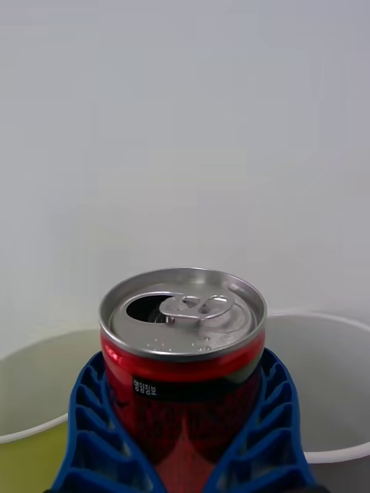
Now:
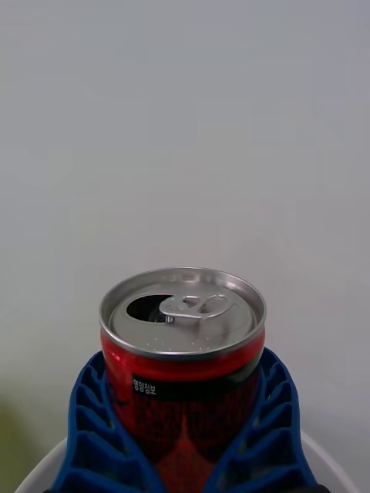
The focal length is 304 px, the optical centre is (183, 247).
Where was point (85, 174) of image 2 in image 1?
[196, 177]
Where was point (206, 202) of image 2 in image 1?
[269, 182]
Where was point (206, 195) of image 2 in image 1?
[269, 178]
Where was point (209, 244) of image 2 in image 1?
[274, 207]
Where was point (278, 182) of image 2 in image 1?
[310, 165]
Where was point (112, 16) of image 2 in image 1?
[208, 91]
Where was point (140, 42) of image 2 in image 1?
[224, 102]
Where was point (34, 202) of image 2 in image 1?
[165, 197]
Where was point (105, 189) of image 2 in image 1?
[208, 183]
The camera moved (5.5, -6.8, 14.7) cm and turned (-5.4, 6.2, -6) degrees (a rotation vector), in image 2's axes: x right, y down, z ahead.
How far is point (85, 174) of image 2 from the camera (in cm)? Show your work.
Same point in image 1: (196, 177)
Lens distortion: small
With the camera's turn undone = (196, 177) rotated by (5.4, -6.2, 6) degrees = (172, 146)
Shift in x = 172 − 85 = 87 px
Pixels from centre = 172 − 183 = -11 px
Depth = (focal length × move right − pixels from centre × move ahead) / shift = (304 × 5.5 − (-11) × 14.7) / 87 = (1672 − (-161.7)) / 87 = 1833.7 / 87 = 21.1 cm
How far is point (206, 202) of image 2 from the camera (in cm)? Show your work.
Same point in image 1: (269, 182)
Lens distortion: small
With the camera's turn undone = (269, 182) rotated by (5.4, -6.2, 6) degrees = (244, 161)
Shift in y = 161 − 202 = -41 px
Pixels from centre = 161 − 247 = -86 px
Depth = (focal length × move down − pixels from centre × move ahead) / shift = (304 × (-6.8) − (-86) × 14.7) / (-41) = (-2067.2 − (-1264.2)) / (-41) = -803 / (-41) = 19.6 cm
